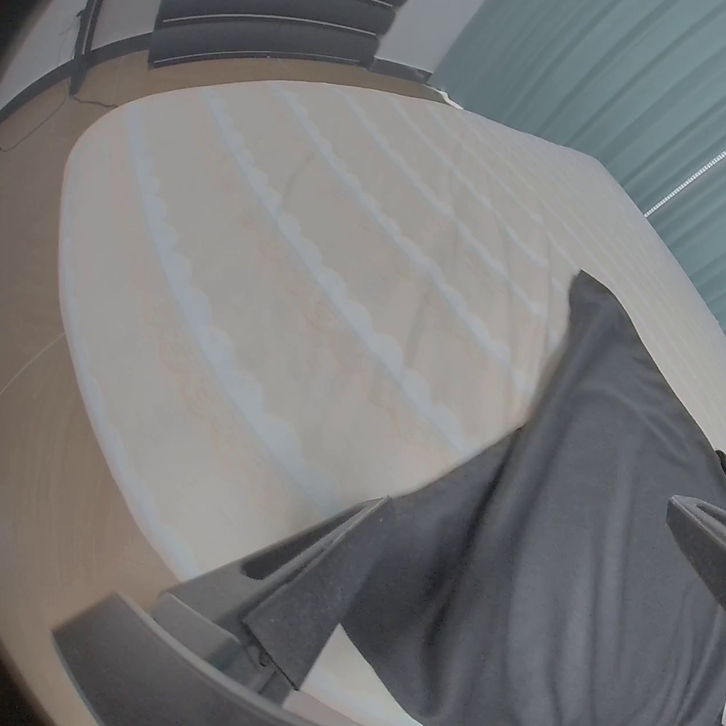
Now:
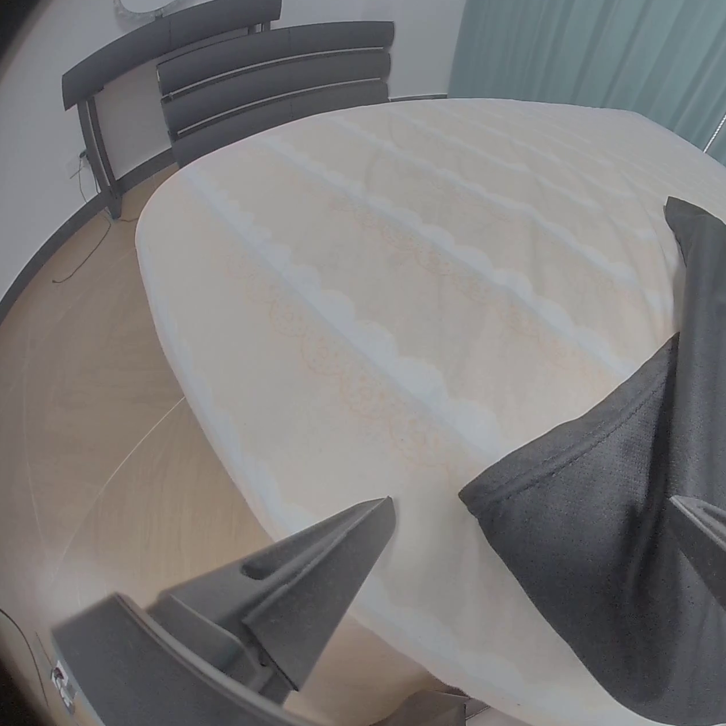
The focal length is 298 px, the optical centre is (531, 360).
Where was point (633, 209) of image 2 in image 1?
[538, 278]
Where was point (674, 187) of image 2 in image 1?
[593, 256]
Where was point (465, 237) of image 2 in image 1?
[357, 289]
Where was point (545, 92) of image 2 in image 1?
[524, 108]
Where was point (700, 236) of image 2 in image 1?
[588, 322]
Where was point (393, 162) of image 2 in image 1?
[320, 173]
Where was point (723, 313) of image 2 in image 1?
[582, 402]
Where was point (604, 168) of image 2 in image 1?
[531, 224]
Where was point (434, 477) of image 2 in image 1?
[282, 524]
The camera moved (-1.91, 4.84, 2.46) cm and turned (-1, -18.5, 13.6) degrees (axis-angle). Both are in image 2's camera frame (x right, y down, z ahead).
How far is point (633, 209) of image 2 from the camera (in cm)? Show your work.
In image 1: (538, 278)
Lens distortion: too large to triangulate
Estimated depth ≈ 27.7 cm
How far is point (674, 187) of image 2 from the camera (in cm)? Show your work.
In image 1: (593, 256)
Lens distortion: too large to triangulate
Estimated depth ≈ 39.2 cm
